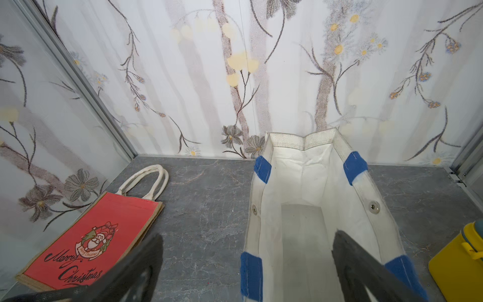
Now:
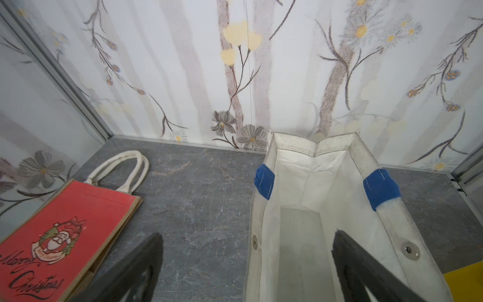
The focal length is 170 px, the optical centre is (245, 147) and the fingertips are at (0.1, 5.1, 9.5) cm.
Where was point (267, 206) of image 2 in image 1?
[266, 189]
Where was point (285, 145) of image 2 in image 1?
[279, 143]
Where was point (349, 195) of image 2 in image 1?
[336, 180]
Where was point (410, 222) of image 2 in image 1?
[374, 187]
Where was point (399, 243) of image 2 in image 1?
[368, 204]
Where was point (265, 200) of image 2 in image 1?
[263, 183]
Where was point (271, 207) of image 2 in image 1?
[270, 191]
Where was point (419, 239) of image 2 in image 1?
[379, 197]
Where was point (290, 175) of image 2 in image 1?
[288, 170]
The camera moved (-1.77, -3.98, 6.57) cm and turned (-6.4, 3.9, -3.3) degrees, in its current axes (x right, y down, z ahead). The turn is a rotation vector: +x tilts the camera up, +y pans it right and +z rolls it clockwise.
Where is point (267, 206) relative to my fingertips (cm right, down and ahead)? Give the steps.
In image 1: (266, 189)
Lens distortion: small
Without the rotation = (266, 189) rotated by (6.4, -3.9, 3.3) degrees = (252, 170)
Shift in y = 170 - 206 = -36 px
Pixels from centre = 170 - 147 = 23 px
Depth = (focal length × move down - pixels from centre × move ahead) / shift = (170 × (-3.98) - 23 × 6.57) / (-36) = (-676.6 - 151.11) / (-36) = -827.71 / (-36) = 23.0 cm
Right of the camera ≈ 3.0 cm
Down from the camera ≈ 7.6 cm
Offset = (right, down, depth) - fingertips = (3.0, 7.6, 23.0) - (0.1, 5.1, 9.5) = (2.9, 2.5, 13.5) cm
Would the fingertips close on that exact spot? no
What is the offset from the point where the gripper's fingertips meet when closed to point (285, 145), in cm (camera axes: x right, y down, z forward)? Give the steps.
In image 1: (279, 143)
Lens distortion: small
Without the rotation = (279, 143) rotated by (6.4, -3.9, 3.3) degrees = (268, 126)
Shift in y = 126 - 145 = -19 px
Pixels from centre = 126 - 147 = -21 px
Depth = (focal length × move down - pixels from centre × move ahead) / shift = (170 × (-3.98) - (-21) × 6.57) / (-19) = (-676.6 - (-137.97)) / (-19) = -538.63 / (-19) = 28.3 cm
Right of the camera = (x - centre x) × depth / focal length = (285 - 245) × 28.3 / 170 = 6.7 cm
Down from the camera = (y - centre y) × depth / focal length = (145 - 147) × 28.3 / 170 = -0.3 cm
Offset = (right, down, depth) - fingertips = (6.7, -0.3, 28.3) - (0.1, 5.1, 9.5) = (6.6, -5.4, 18.8) cm
Would the fingertips close on that exact spot? no
